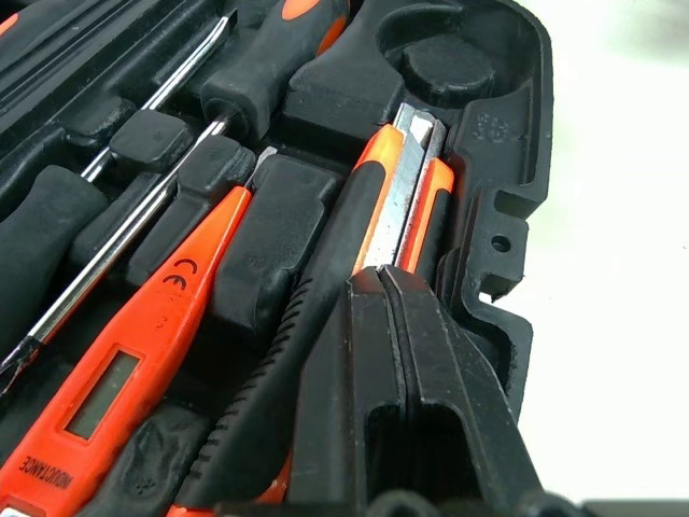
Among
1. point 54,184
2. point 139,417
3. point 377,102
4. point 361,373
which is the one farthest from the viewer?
point 377,102

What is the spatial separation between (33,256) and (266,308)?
0.183 ft

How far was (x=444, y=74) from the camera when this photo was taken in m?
0.15

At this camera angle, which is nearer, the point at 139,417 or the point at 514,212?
the point at 139,417

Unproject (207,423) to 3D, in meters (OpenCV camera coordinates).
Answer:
(-0.029, 0.034, 0.089)

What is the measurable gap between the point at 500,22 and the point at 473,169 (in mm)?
81

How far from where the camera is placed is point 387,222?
11.1cm

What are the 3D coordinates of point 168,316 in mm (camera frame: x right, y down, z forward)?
(-39, 12, 96)

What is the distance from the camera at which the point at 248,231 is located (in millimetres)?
108

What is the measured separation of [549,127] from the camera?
130mm

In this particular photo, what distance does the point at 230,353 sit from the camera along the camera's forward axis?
0.344ft

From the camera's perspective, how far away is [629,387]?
0.384 ft

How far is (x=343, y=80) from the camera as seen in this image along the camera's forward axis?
138mm

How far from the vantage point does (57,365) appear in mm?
95

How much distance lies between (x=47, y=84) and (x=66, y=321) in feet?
0.22

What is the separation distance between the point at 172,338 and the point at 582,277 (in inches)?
4.79

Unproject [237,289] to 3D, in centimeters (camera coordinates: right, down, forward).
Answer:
(-2.5, 0.7, 10.1)

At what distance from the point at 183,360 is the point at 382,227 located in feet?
0.19

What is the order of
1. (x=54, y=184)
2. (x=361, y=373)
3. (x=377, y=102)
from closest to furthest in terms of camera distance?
1. (x=361, y=373)
2. (x=54, y=184)
3. (x=377, y=102)

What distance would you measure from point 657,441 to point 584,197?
0.269ft

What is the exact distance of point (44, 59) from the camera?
0.399 feet

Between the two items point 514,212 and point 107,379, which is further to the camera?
point 514,212

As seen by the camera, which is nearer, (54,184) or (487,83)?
(54,184)
